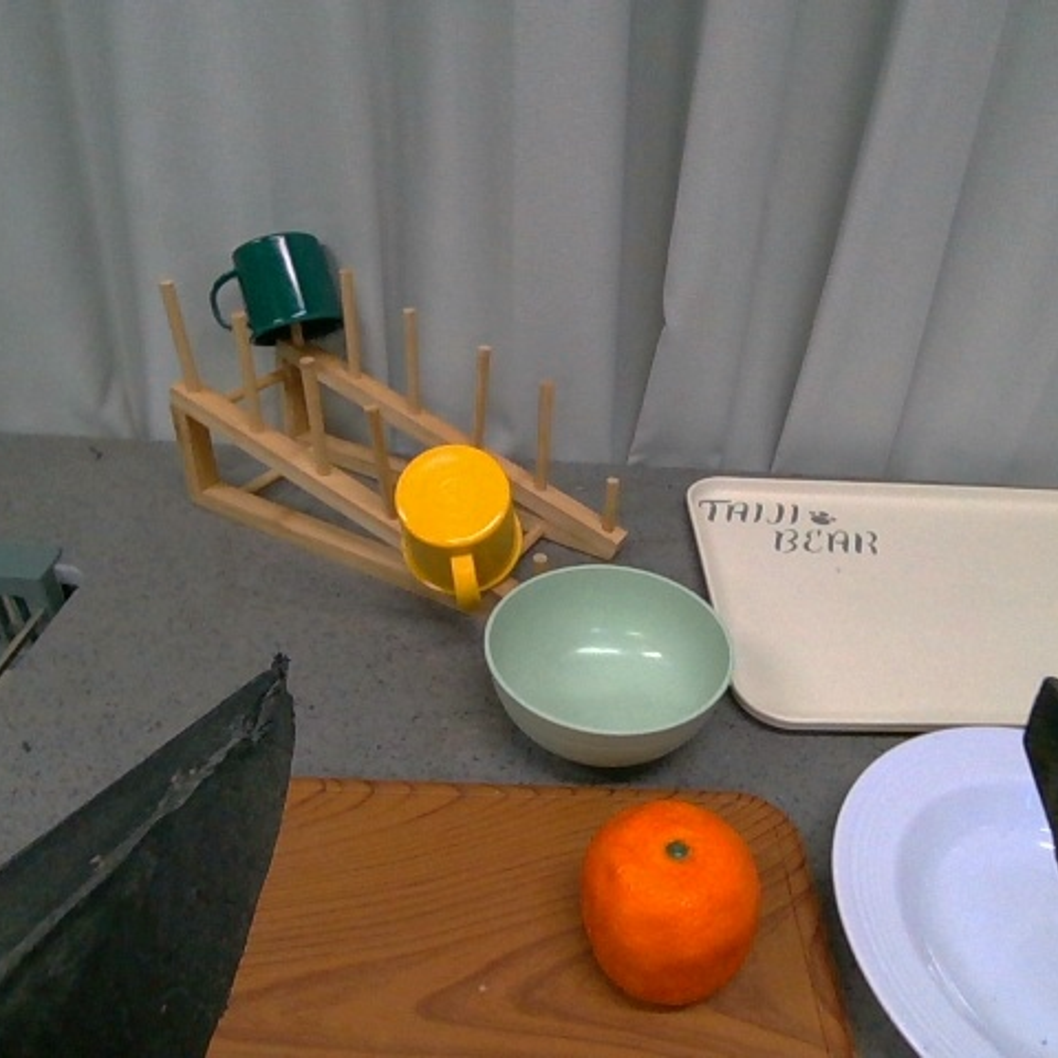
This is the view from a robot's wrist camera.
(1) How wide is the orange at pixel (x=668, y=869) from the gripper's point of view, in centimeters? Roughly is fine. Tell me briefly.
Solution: 7 centimetres or so.
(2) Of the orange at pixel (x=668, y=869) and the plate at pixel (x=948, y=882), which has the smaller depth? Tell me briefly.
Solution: Looks like the orange.
